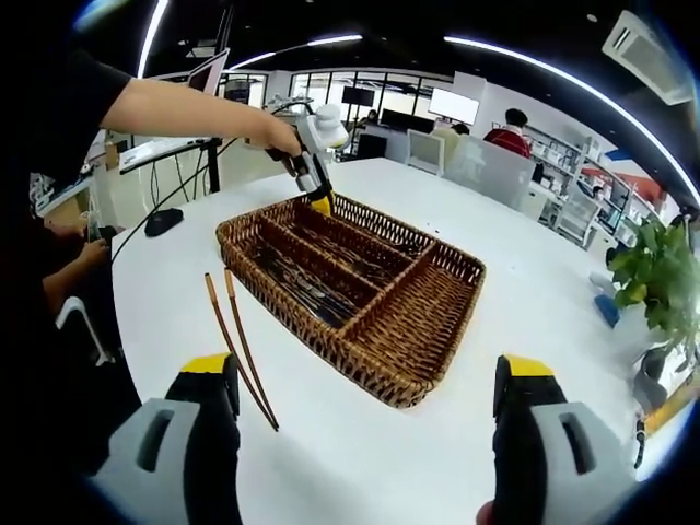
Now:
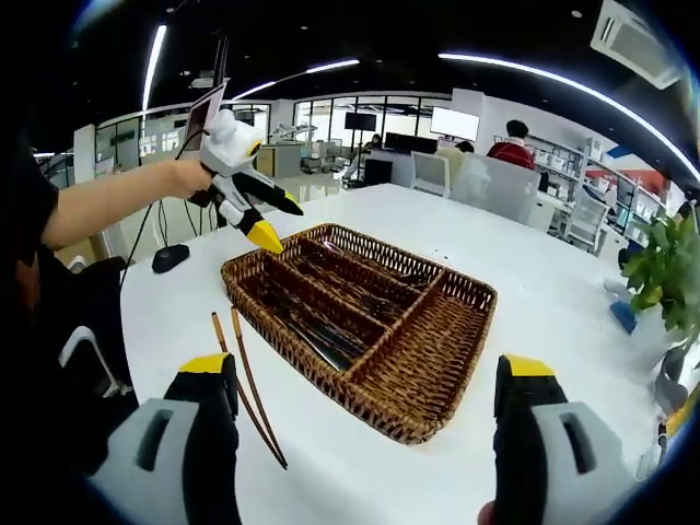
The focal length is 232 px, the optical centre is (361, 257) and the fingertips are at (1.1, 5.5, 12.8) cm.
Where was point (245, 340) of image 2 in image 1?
[238, 300]
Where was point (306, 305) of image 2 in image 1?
[300, 267]
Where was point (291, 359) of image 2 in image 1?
[284, 319]
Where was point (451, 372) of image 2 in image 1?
[439, 339]
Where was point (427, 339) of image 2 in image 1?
[416, 306]
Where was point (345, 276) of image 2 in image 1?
[338, 241]
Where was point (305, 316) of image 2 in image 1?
[298, 278]
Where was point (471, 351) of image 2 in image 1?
[459, 320]
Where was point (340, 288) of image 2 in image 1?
[333, 252]
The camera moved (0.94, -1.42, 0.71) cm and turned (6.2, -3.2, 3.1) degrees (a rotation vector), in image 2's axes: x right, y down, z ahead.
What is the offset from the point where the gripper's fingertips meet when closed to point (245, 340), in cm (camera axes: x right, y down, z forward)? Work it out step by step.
Match in image 1: (238, 300)
Lens distortion: too large to triangulate
Depth by eye ≈ 25.5 cm
Right of the camera ≈ -14.9 cm
Down from the camera ≈ 10.6 cm
From the fingertips = (right, down, depth) - fingertips = (-14.9, 10.6, 25.5) - (1.1, 5.5, 12.8) = (-16.0, 5.1, 12.7) cm
Would the fingertips close on that exact spot? no
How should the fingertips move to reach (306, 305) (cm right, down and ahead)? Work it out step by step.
Match in image 1: (300, 267)
Lens distortion: too large to triangulate
Depth by eye ≈ 31.8 cm
Right of the camera ≈ -7.8 cm
Down from the camera ≈ 6.9 cm
From the fingertips = (right, down, depth) - fingertips = (-7.8, 6.9, 31.8) - (1.1, 5.5, 12.8) = (-8.9, 1.4, 19.0) cm
Would the fingertips close on that exact spot? no
